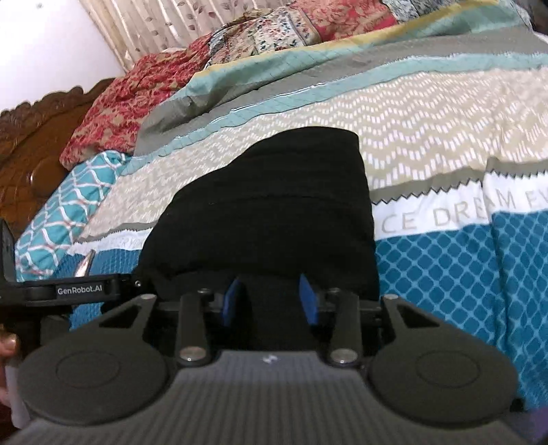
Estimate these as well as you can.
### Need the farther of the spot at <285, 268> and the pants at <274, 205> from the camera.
The pants at <274, 205> is the more distant one.

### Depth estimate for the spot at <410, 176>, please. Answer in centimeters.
Close to 21.2 cm.

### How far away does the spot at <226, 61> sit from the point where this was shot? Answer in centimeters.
Roughly 67.2 cm from the viewpoint.

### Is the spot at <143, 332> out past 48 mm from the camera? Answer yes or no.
Yes

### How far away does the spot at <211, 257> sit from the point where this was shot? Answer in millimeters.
Approximately 154 mm.

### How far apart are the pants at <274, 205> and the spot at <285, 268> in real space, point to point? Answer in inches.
Around 1.6 in.

